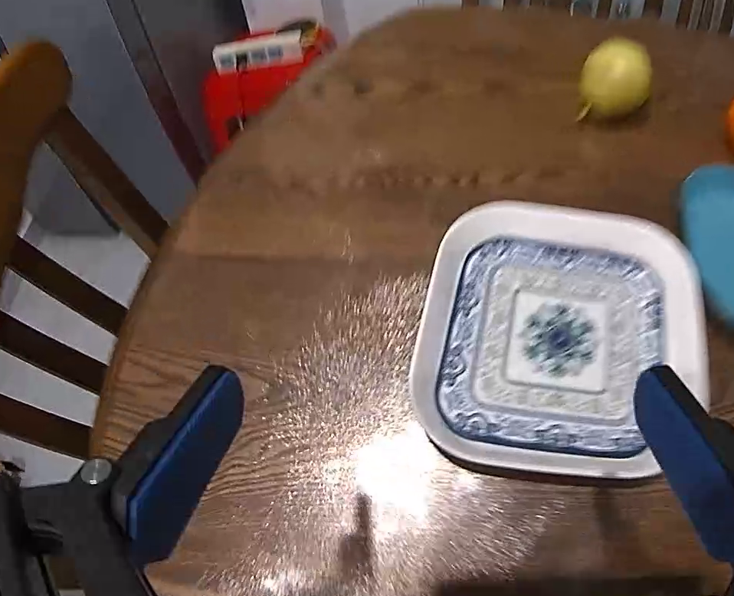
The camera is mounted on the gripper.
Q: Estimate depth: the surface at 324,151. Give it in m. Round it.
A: About 0.34 m from the camera.
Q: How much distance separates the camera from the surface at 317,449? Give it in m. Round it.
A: Roughly 0.23 m.
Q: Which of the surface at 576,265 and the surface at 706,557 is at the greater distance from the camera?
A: The surface at 576,265, by depth.
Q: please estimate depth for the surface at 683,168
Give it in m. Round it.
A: The depth is 0.28 m.
